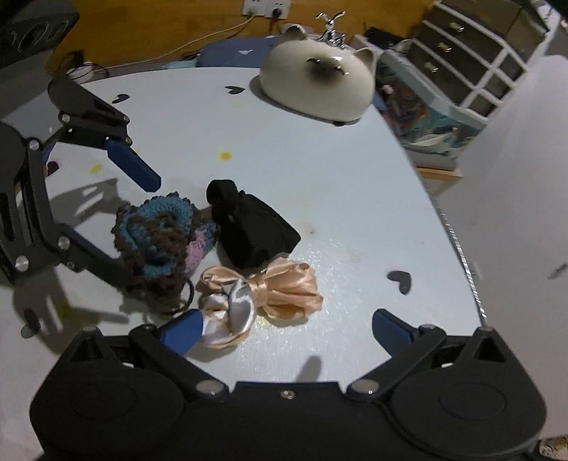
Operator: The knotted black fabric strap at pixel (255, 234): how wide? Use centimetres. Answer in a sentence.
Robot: The knotted black fabric strap at pixel (255, 234) has a width of 5.1 centimetres.
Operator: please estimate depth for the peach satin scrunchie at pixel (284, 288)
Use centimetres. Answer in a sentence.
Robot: From the lens, the peach satin scrunchie at pixel (284, 288) is about 19.1 centimetres away.
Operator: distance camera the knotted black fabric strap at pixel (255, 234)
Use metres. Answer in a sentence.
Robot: In this image, the depth of the knotted black fabric strap at pixel (255, 234) is roughly 0.197 metres.
